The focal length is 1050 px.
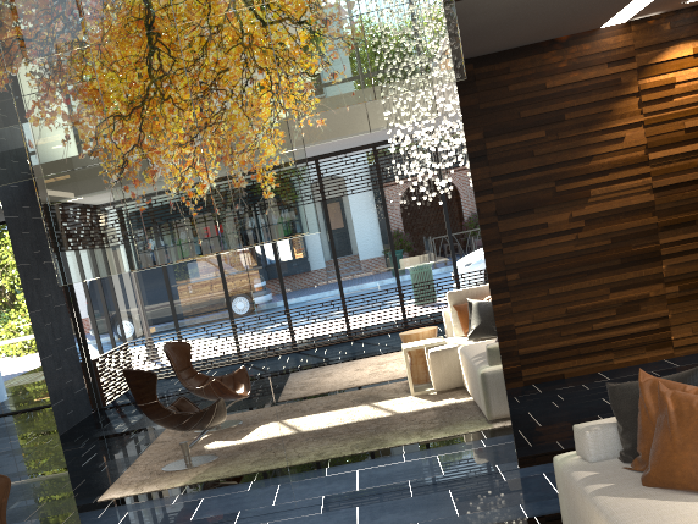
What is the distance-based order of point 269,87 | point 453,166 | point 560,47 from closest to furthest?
point 269,87, point 453,166, point 560,47

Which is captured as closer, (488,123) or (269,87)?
(269,87)

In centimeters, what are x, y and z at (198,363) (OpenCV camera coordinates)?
(-93, 62, 650)

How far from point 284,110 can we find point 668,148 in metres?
4.85

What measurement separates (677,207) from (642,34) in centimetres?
142

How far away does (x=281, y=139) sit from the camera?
554cm

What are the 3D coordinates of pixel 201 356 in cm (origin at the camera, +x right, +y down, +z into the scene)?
(-91, 58, 649)

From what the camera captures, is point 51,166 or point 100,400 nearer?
point 51,166

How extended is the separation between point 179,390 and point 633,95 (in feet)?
16.1

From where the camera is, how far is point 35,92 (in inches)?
218

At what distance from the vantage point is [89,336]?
650 cm

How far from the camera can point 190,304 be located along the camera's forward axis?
21.3 feet

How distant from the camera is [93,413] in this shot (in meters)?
6.51

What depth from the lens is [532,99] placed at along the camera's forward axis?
9.35 meters

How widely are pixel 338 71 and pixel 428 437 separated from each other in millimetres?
2297

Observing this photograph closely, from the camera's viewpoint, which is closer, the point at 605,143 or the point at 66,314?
the point at 66,314

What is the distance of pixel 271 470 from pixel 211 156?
6.83 ft

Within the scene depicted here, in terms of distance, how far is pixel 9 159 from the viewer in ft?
18.2

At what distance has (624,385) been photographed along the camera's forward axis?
4645 millimetres

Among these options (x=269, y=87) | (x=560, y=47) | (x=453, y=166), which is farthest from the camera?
(x=560, y=47)

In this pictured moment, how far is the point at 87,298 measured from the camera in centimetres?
649

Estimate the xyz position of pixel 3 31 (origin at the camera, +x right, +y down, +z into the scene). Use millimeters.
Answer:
(-1762, -1154, 5530)

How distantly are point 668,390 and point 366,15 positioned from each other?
95.1 inches
